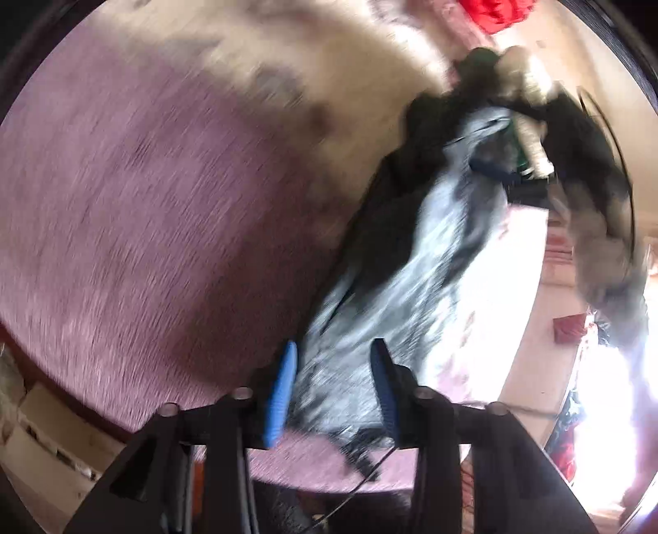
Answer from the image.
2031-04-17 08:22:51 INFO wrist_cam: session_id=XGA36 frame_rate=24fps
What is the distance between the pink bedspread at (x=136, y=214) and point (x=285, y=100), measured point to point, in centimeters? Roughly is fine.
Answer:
roughly 16 cm
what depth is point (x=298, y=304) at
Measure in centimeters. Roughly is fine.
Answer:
roughly 22 cm
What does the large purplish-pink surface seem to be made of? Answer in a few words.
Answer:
Soft, fuzzy fabric
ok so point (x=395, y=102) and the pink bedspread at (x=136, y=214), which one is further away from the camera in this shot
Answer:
point (x=395, y=102)
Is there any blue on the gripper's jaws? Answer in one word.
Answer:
Yes
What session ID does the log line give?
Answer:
The session ID in the log line is XGA36.
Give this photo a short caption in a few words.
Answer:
Gripper reaching over a bed
